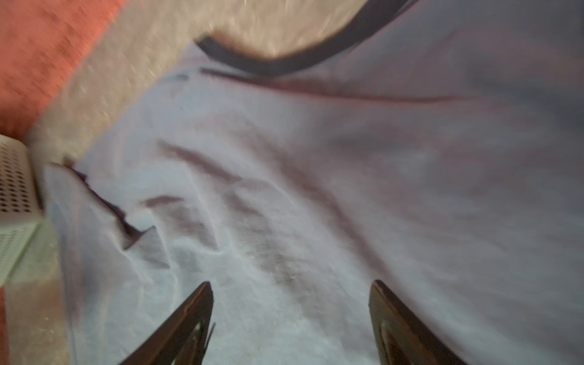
Estimate the sideways and vertical offset of the cloth located at (394, 165) from the gripper's line of sight.
Right 7.6 cm, up 3.0 cm.

The cloth located at (394, 165): still ahead of the fingertips after they advance 3 cm in the direction they face? Reply YES or NO.
YES.

